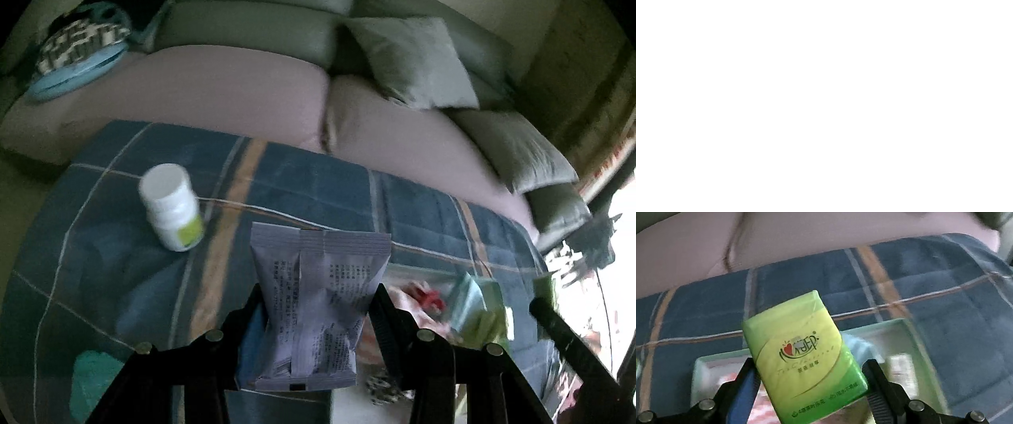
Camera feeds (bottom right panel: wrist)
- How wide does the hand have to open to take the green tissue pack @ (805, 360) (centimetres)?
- Approx. 4.4 cm.
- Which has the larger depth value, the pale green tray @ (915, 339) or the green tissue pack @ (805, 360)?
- The pale green tray.
